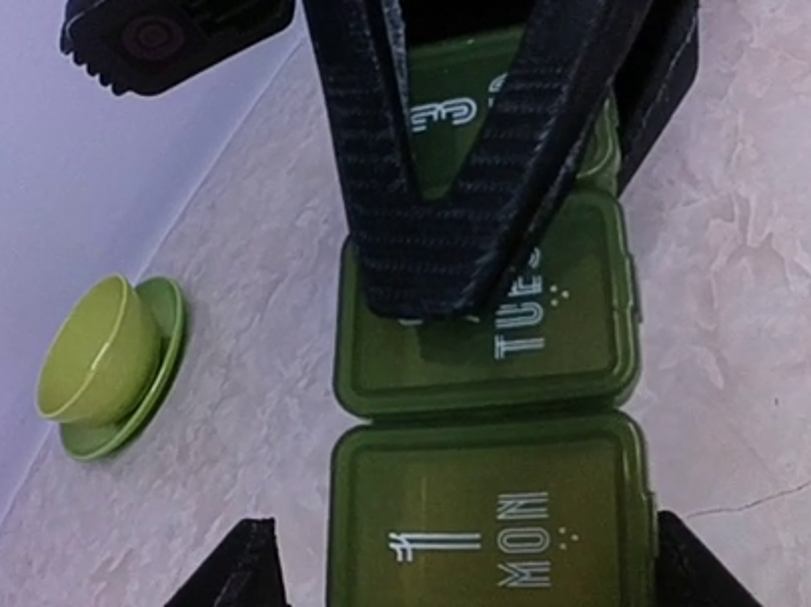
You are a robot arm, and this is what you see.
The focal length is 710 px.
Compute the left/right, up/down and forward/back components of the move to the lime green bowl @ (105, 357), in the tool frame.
20.7 centimeters left, 17.0 centimeters down, 24.6 centimeters forward

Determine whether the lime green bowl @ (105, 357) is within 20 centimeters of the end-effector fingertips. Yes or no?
no

